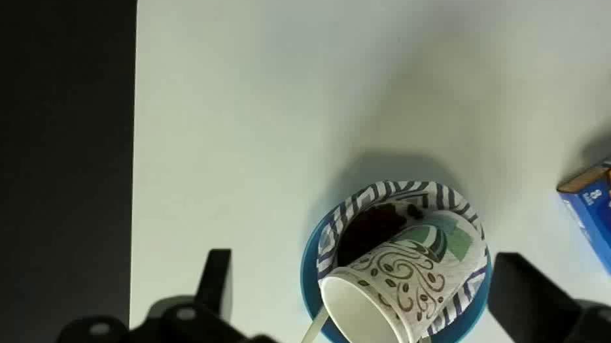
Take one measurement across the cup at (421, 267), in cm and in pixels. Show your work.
Real size ≈ 14.3 cm
Endpoints: (345, 336), (471, 224)
Size in the image = √((471 - 345)² + (336 - 224)²) = 169 px
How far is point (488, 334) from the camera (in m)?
0.517
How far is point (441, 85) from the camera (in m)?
0.478
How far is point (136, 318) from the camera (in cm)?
56.5
